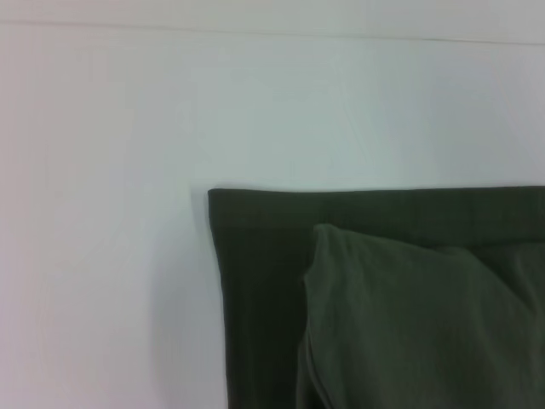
What's the camera's distance to the spot at column 284, row 177?
A: 27.9 centimetres
B: 40.0 centimetres
Answer: A
What's farther from the viewpoint: the spot at column 404, row 30 or the spot at column 54, row 61?
A: the spot at column 54, row 61
B: the spot at column 404, row 30
Answer: B
Range to the spot at column 51, row 48?
A: 29.4 centimetres
B: 54.3 centimetres
C: 15.9 centimetres
D: 8.6 centimetres
Answer: A
Checking: how far is the spot at column 460, row 23 from my camera right now?
A: 34.5 centimetres
B: 16.1 centimetres
C: 7.5 centimetres
D: 3.5 centimetres
Answer: A
Find the distance between the spot at column 387, row 106 and the camera.
A: 30.8 centimetres
B: 53.8 centimetres
C: 94.0 centimetres
Answer: A
